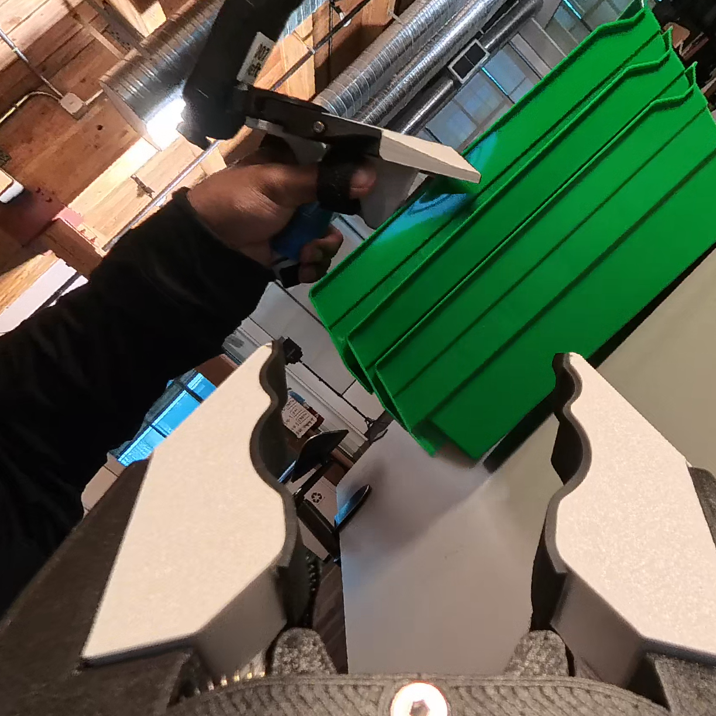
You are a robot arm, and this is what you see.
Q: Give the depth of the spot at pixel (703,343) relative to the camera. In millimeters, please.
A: 229
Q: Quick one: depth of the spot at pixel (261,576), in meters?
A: 0.069
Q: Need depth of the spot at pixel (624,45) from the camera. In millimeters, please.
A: 277
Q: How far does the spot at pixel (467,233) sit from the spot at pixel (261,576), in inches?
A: 10.2
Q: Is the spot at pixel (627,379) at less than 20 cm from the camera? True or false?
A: false
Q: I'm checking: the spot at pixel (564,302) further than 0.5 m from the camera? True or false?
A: false
